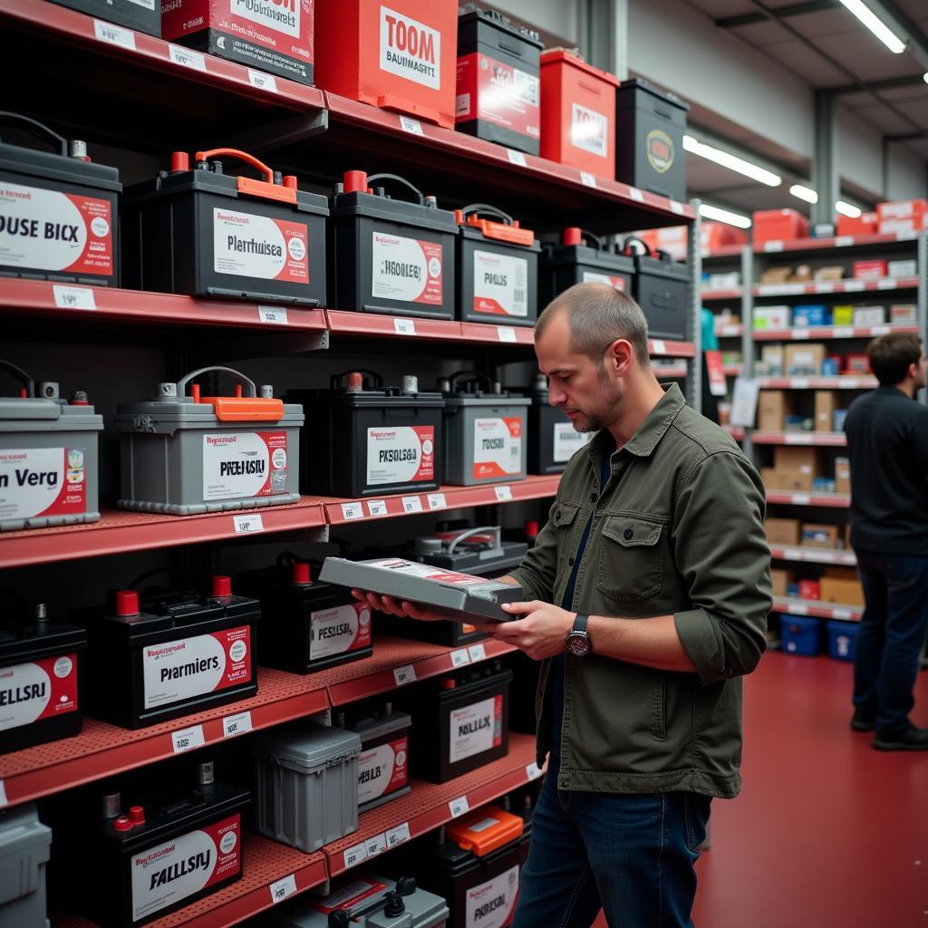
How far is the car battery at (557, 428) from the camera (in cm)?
339.5
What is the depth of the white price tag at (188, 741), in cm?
210.4
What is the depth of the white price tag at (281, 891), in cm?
231.2
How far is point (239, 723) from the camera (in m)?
2.207
